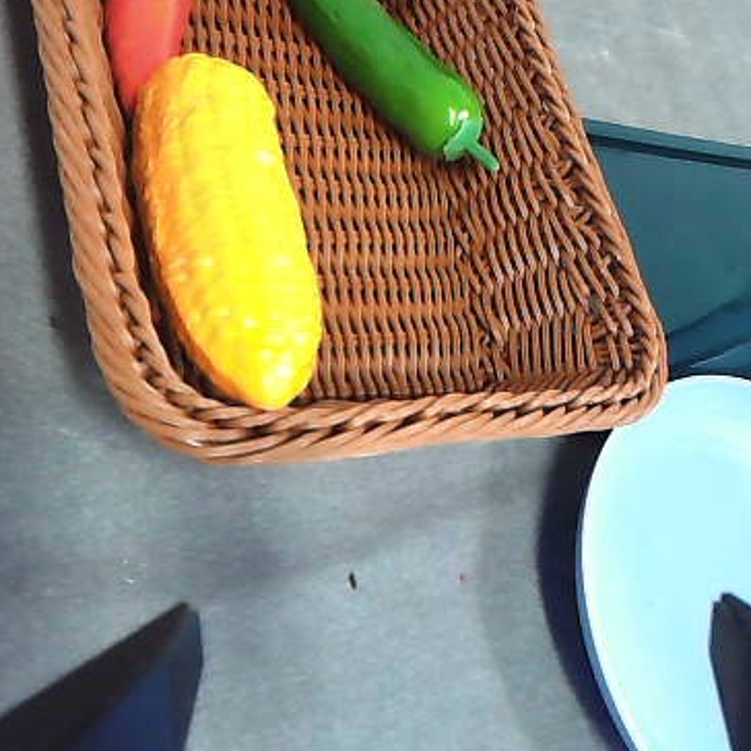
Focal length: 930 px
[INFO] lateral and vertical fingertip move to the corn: 6.8 centimeters to the left, then 2.8 centimeters up
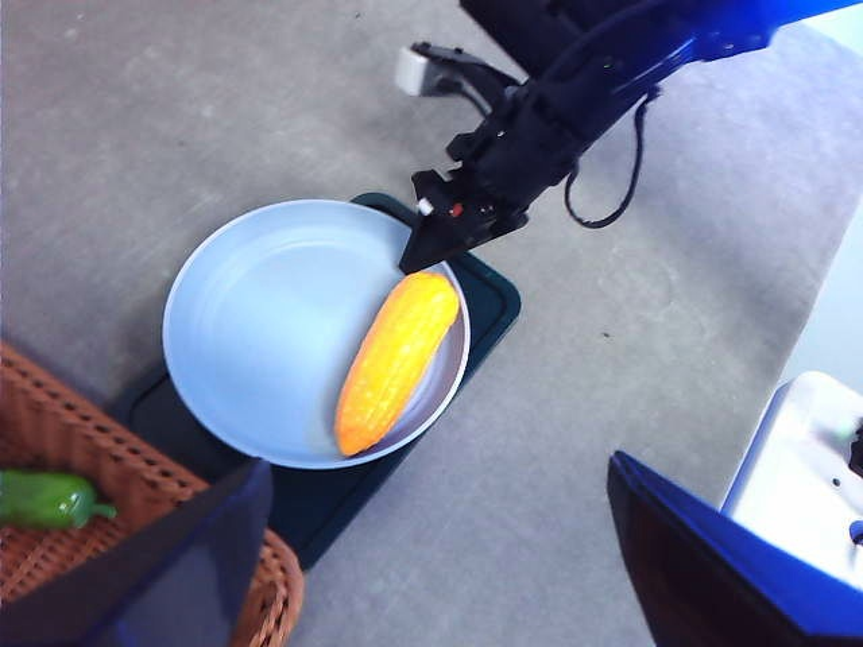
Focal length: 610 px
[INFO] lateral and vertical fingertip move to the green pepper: 21.7 centimeters to the left, then 13.1 centimeters down
